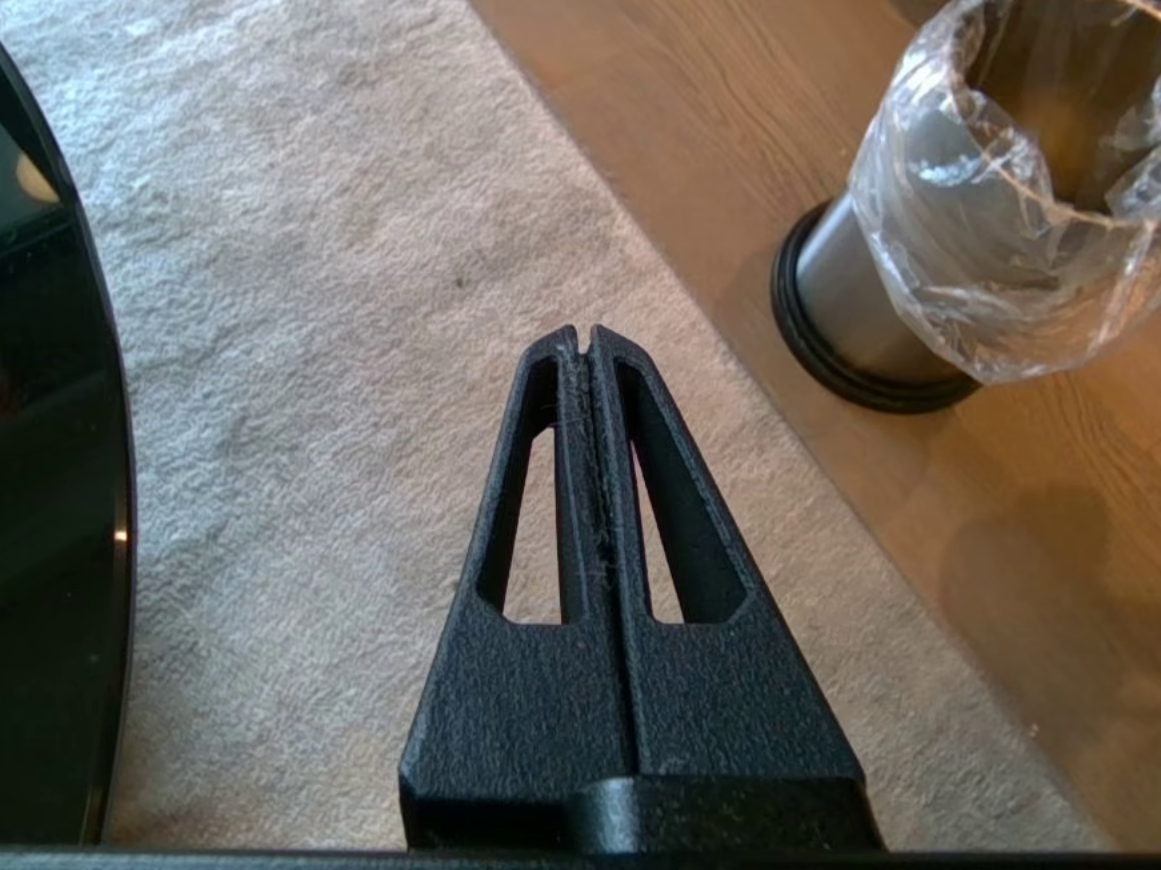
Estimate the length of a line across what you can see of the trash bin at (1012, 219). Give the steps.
Actual size ~ 36.3 cm
Edge pixels: (891, 410), (1152, 0)
Size in pixels = sqrt((1152 - 891)**2 + (410 - 0)**2) = 486 px
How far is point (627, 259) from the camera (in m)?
0.855
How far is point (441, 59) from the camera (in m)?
0.931
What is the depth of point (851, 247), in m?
0.727
